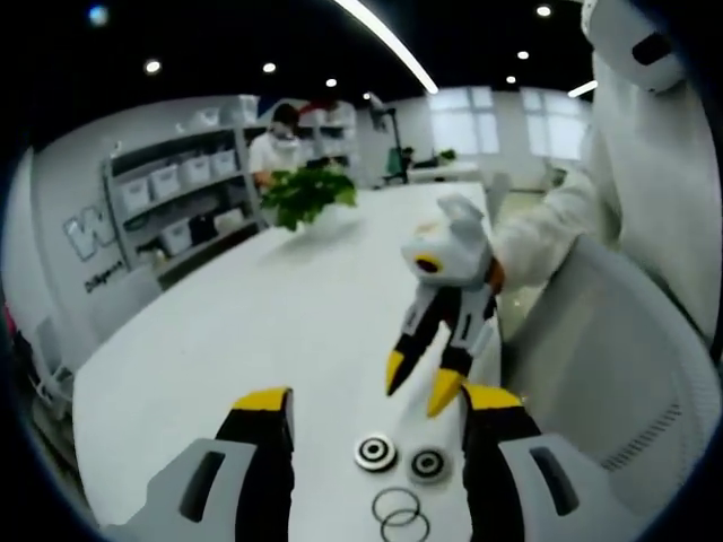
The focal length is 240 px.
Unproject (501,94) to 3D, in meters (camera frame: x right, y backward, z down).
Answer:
(2.650, -3.271, -3.727)

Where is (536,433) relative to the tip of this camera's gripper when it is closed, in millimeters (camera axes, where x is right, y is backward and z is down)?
(55, 59, -4)

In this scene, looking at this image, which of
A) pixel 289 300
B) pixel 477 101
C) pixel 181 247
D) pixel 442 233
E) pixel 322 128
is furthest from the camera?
pixel 477 101

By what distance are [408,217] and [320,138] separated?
2.995 metres

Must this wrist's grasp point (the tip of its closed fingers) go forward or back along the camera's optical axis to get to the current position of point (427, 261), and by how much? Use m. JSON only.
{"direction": "forward", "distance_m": 0.091}

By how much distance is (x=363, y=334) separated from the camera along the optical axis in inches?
15.26

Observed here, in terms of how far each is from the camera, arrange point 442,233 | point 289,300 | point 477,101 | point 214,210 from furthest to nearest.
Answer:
1. point 477,101
2. point 214,210
3. point 289,300
4. point 442,233

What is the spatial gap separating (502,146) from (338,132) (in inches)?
128.36

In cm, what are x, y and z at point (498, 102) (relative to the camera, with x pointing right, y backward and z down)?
(260.5, -339.3, -356.7)

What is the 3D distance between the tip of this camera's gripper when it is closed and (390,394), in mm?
132

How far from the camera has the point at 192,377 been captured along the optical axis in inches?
12.98

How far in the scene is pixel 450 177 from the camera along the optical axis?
3153 millimetres

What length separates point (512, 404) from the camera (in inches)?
3.12

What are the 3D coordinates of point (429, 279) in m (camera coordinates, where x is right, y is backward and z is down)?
(0.059, -0.235, 0.002)

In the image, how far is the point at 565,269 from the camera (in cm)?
22.8

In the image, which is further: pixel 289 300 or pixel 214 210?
pixel 214 210

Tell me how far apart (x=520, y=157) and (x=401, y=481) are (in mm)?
5432

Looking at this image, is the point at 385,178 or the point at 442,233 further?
the point at 385,178

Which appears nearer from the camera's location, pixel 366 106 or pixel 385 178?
pixel 385 178

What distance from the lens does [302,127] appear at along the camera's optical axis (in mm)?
2825

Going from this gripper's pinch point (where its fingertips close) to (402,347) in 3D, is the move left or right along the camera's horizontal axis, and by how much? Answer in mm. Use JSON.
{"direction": "right", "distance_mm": 30}

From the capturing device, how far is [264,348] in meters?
0.390

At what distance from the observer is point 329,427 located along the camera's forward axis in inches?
9.56

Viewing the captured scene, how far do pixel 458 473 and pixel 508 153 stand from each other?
5.364m

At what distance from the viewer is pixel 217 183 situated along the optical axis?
225.9cm

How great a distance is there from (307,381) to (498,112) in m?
5.460

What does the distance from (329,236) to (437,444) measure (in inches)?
31.90
